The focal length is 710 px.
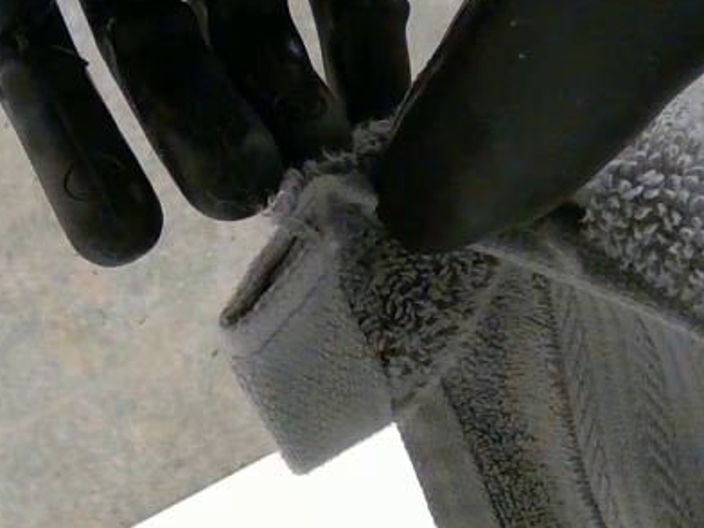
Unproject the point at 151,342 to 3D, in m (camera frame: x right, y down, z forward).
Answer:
(-0.164, 0.064, 0.571)

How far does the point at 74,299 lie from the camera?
55.1 centimetres

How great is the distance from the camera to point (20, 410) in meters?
0.545

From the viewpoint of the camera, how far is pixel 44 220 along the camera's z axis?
0.541 m

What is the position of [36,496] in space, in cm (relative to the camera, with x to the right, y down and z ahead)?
(-25.2, 18.6, 55.2)

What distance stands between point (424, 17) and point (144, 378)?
0.392 meters

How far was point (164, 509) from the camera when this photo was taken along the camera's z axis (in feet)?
1.908

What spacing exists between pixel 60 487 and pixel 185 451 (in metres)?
0.102

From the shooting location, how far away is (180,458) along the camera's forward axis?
1.914 ft

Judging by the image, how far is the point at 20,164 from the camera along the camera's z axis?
533 mm

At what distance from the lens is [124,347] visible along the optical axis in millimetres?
565

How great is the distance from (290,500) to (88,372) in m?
0.193

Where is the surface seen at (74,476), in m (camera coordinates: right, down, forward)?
(-0.224, 0.172, 0.560)

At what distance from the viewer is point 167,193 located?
0.564m

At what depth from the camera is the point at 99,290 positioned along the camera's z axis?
55.6 cm
